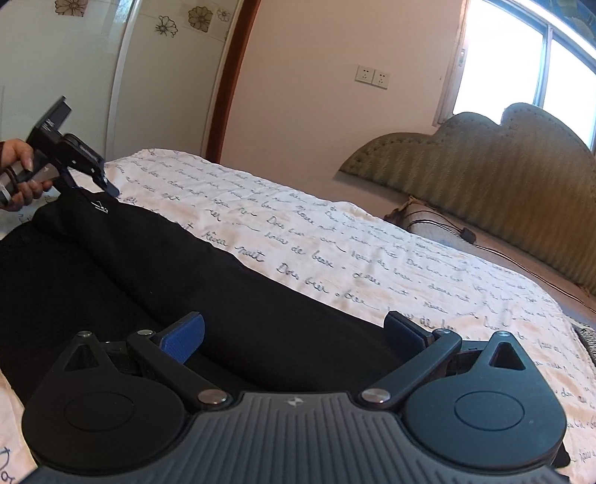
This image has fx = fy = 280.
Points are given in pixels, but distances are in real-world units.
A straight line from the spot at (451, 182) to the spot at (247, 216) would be 111 centimetres long.
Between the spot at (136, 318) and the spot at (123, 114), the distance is 101 centimetres.
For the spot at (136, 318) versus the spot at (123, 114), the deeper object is the spot at (123, 114).
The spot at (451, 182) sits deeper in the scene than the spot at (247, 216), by 69 centimetres.
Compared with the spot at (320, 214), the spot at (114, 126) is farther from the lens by 26 centimetres.
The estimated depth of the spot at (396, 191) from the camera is 129 centimetres.
